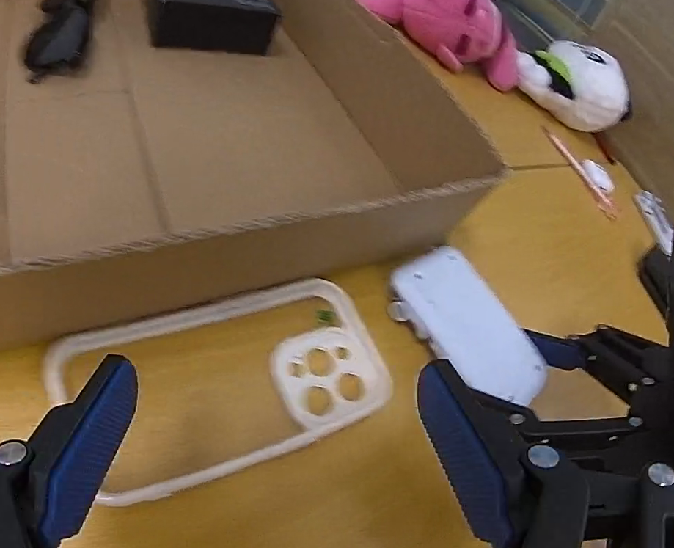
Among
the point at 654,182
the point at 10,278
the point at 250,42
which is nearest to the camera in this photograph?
the point at 10,278

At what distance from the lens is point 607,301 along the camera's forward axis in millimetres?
378

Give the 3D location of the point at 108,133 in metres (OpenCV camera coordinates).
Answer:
(-0.137, -0.085, 0.239)

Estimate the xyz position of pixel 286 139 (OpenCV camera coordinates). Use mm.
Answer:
(-34, -92, 301)

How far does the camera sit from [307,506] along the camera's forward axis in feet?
0.60

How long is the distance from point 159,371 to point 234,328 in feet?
0.14

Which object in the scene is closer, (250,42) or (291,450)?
(291,450)

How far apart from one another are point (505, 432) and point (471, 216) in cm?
28.3

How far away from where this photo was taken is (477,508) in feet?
0.26

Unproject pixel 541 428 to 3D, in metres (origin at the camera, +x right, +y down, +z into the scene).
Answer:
(0.098, 0.073, 0.189)

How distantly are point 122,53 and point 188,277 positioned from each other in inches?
8.96

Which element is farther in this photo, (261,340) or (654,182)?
(654,182)

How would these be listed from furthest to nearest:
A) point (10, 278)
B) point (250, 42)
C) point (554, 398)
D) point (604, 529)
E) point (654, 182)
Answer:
point (654, 182) → point (250, 42) → point (554, 398) → point (10, 278) → point (604, 529)

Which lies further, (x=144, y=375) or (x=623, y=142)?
(x=623, y=142)

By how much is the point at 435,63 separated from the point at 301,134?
0.29m

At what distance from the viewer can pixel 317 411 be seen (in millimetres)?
210

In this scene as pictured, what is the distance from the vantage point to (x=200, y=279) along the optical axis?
0.583ft

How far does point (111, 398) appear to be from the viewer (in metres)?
0.09

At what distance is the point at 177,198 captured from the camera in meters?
0.24

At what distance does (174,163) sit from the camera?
248 millimetres

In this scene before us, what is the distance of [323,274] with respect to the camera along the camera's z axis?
24.5 centimetres

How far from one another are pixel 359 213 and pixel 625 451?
0.544 ft

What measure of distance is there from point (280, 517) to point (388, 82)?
0.28 meters
